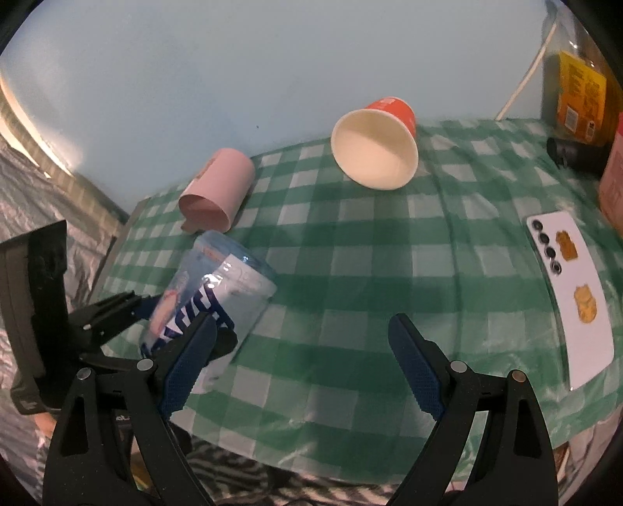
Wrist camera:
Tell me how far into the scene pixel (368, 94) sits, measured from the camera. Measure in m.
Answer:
About 0.263 metres
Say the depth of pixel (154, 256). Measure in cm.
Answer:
About 33.6 centimetres
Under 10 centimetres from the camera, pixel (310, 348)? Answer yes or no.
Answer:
No
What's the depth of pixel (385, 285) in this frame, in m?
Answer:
About 0.179 metres
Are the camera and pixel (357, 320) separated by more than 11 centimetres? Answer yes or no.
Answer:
Yes
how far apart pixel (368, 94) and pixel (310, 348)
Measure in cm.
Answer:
About 31.0 centimetres
